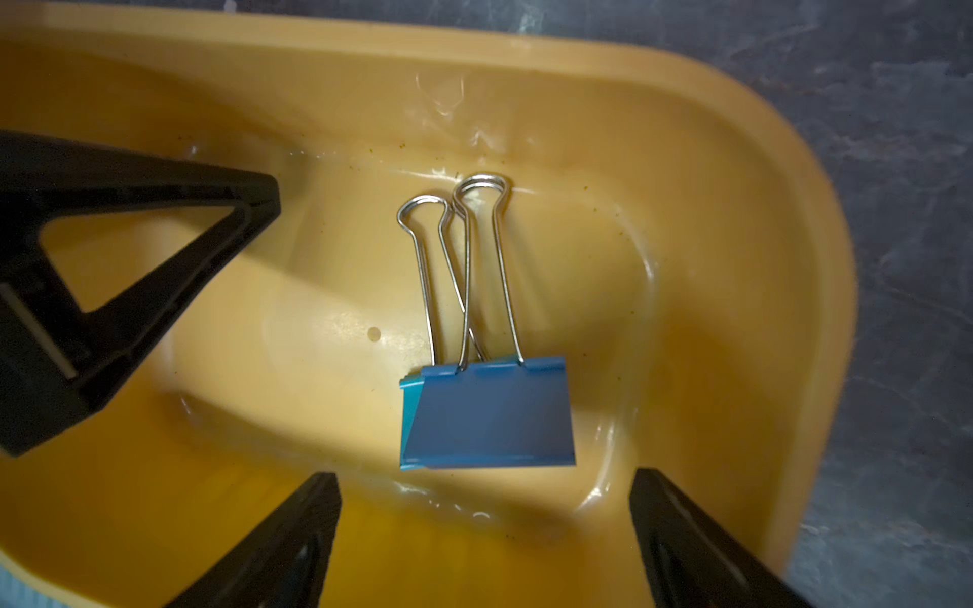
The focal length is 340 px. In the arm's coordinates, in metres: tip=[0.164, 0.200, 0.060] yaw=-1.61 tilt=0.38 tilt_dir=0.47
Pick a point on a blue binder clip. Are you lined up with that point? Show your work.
Blue binder clip: pixel (490, 415)
Going straight down, the gripper lands at: (505, 412)
Offset right in the image ≈ -0.002 m
Offset up in the image ≈ 0.009 m
Image right, in the arm's axes = (cos(yaw), sin(yaw)) = (cos(-1.61), sin(-1.61)) = (-0.039, -0.999)
Image up, in the arm's axes = (-sin(yaw), cos(yaw)) = (0.999, -0.039)
Move = offset right * image right + offset up * image up = -0.002 * (-0.039, -0.999) + 0.009 * (0.999, -0.039) = (0.009, 0.002) m
Target = tip + move = (0.164, 0.200) + (0.009, 0.002) = (0.173, 0.202) m
Length of the move = sqrt(0.009^2 + 0.002^2) = 0.009 m
Lined up (within 0.02 m)? 0.009 < 0.02, so yes
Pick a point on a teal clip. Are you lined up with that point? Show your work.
Teal clip: pixel (409, 415)
Going straight down, the gripper lands at: (505, 412)
Offset right in the image ≈ -0.035 m
Offset up in the image ≈ 0.004 m
Image right, in the arm's axes = (cos(yaw), sin(yaw)) = (cos(-1.61), sin(-1.61)) = (-0.039, -0.999)
Image up, in the arm's axes = (-sin(yaw), cos(yaw)) = (0.999, -0.039)
Move = offset right * image right + offset up * image up = -0.035 * (-0.039, -0.999) + 0.004 * (0.999, -0.039) = (0.005, 0.035) m
Target = tip + move = (0.164, 0.200) + (0.005, 0.035) = (0.169, 0.235) m
Length of the move = sqrt(0.005^2 + 0.035^2) = 0.035 m
Lined up (within 0.02 m)? 0.035 >= 0.02, so no
